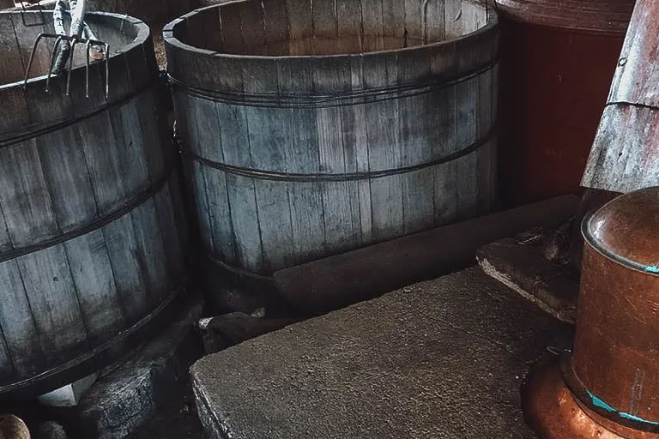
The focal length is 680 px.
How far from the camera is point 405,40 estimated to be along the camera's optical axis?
4.18 meters

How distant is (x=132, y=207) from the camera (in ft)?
9.78

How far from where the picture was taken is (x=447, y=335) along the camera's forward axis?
2.25m

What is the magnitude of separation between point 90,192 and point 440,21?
2263 millimetres

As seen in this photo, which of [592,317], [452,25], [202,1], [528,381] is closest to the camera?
[592,317]

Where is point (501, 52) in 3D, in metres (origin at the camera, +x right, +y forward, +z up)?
(0.99, 3.86, 0.96)

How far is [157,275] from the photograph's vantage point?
323cm

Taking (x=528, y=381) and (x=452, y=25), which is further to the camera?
(x=452, y=25)

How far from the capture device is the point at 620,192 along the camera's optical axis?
2.35 metres

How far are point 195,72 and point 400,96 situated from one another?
87 centimetres

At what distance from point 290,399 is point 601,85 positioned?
2.45 m

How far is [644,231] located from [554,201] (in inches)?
81.0

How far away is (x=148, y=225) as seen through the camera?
122 inches

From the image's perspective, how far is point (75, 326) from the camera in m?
2.89

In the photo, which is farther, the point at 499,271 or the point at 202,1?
the point at 202,1

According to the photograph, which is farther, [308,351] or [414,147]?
[414,147]

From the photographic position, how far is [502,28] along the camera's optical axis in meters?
3.84

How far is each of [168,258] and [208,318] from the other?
373 mm

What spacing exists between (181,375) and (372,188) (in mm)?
1285

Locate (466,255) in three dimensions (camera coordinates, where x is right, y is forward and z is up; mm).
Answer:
(592, 2903, -154)

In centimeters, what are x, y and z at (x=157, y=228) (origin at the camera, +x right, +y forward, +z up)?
(-78, 318, -4)

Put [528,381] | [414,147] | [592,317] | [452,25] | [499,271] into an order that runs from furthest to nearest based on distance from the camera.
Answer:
1. [452,25]
2. [414,147]
3. [499,271]
4. [528,381]
5. [592,317]

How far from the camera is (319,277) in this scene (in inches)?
113
